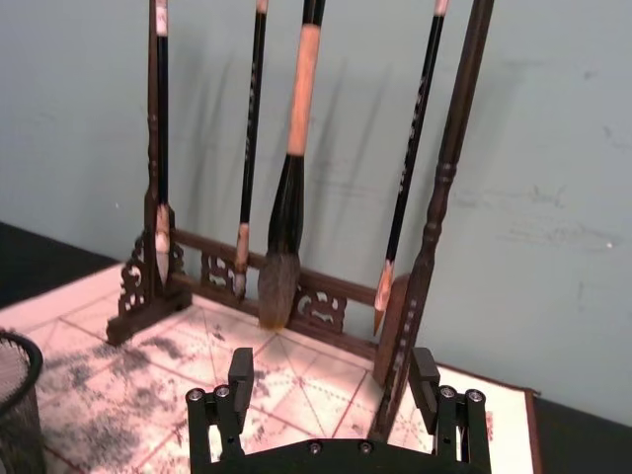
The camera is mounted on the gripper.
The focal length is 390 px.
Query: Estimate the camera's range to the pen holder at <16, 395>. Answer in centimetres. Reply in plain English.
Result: Roughly 17.3 cm from the viewpoint.
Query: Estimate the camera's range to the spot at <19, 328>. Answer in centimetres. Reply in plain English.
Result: Roughly 36.8 cm from the viewpoint.
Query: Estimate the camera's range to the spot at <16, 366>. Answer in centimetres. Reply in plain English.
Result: Roughly 21.0 cm from the viewpoint.
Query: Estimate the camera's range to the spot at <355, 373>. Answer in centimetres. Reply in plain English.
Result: Roughly 36.2 cm from the viewpoint.
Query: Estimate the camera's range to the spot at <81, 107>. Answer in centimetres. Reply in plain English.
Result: Roughly 50.4 cm from the viewpoint.
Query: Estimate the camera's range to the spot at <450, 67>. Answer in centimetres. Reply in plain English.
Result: Roughly 33.6 cm from the viewpoint.
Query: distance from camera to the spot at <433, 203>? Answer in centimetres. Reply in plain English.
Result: Around 25.6 cm.
